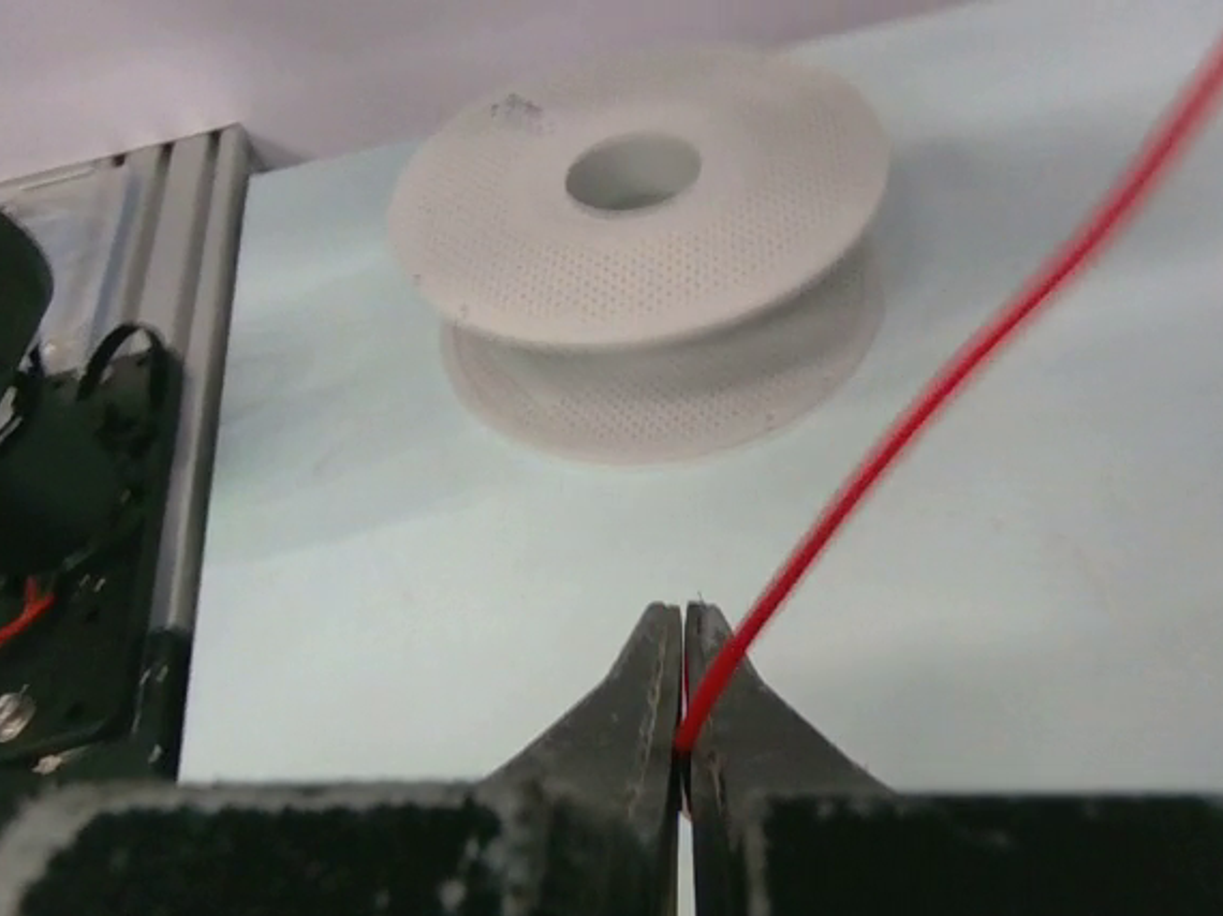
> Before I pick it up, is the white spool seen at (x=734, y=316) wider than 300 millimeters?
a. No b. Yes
a.
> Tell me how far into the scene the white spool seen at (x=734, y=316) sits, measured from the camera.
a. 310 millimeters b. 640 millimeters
a.
